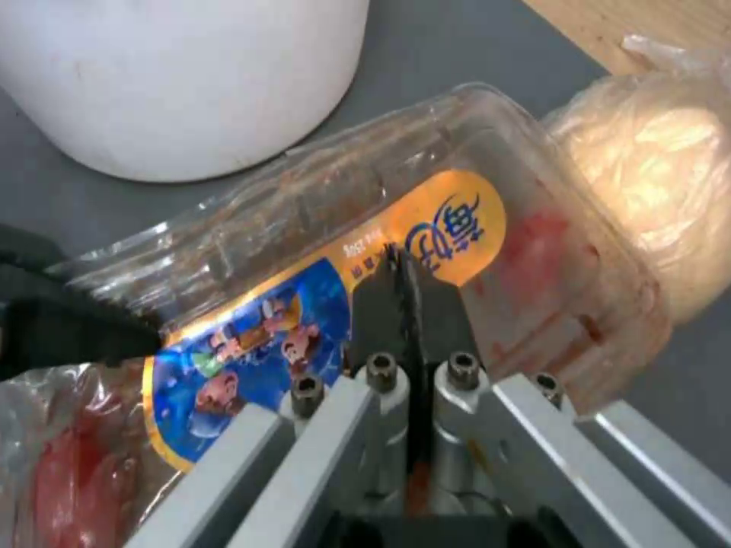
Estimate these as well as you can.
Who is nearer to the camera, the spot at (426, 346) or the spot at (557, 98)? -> the spot at (426, 346)
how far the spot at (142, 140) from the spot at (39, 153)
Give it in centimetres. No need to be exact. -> 8cm
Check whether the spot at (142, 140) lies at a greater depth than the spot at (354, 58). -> no
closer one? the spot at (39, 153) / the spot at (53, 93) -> the spot at (53, 93)
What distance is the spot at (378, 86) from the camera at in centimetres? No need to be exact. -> 21cm
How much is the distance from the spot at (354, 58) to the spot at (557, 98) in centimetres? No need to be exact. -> 12cm
